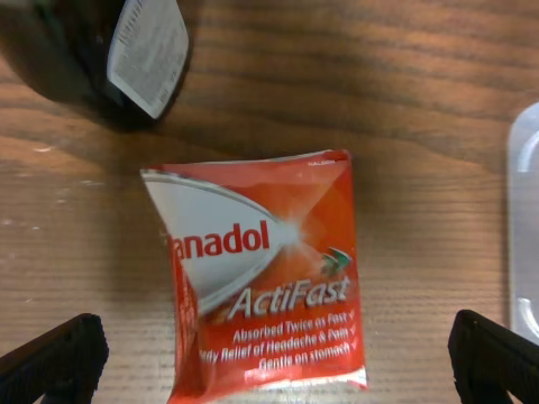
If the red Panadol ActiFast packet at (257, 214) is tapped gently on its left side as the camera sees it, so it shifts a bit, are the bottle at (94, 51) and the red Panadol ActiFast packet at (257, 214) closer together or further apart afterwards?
Further apart.
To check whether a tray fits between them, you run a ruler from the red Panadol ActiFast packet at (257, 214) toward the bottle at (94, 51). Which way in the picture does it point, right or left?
Left.
